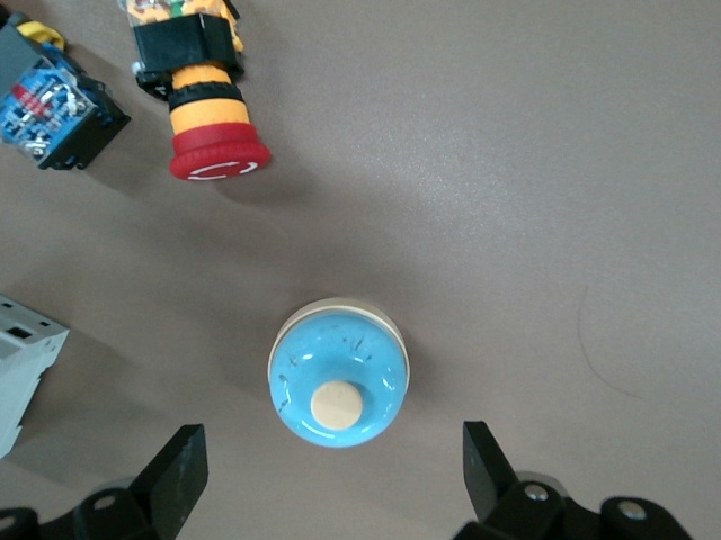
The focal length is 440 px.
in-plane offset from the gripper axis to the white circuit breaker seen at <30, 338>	left: 12.6 centimetres, then up: 3.0 centimetres
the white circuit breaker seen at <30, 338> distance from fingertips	13.1 centimetres
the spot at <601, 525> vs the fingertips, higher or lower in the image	lower
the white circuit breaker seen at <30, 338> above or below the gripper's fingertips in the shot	above
